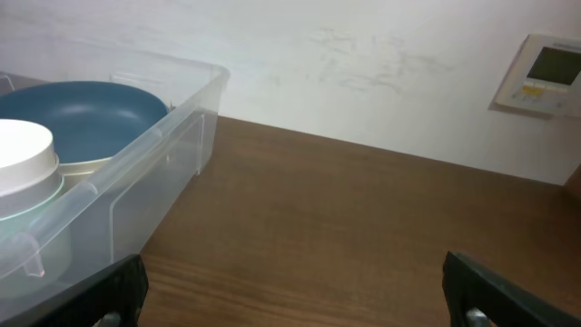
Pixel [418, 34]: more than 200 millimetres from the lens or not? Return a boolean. true
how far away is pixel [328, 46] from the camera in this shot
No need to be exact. 549 millimetres
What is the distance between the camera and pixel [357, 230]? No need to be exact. 382 millimetres
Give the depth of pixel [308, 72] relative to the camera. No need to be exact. 574 millimetres
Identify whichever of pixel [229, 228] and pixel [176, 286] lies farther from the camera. pixel [229, 228]
